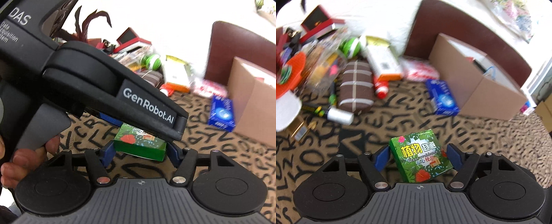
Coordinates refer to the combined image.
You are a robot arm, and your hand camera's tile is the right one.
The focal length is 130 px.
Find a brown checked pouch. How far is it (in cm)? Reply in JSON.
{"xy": [356, 86], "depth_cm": 19.5}
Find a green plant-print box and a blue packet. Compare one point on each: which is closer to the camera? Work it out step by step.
Green plant-print box: pixel (421, 155), depth ~ 13.2 cm
Blue packet: pixel (442, 98), depth ~ 29.3 cm
Comparison: 13.2 < 29.3
Closer: green plant-print box
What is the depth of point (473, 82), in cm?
24.8
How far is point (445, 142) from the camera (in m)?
0.236
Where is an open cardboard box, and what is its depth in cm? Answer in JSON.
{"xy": [479, 81], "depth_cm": 23.1}
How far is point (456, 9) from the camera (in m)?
0.328
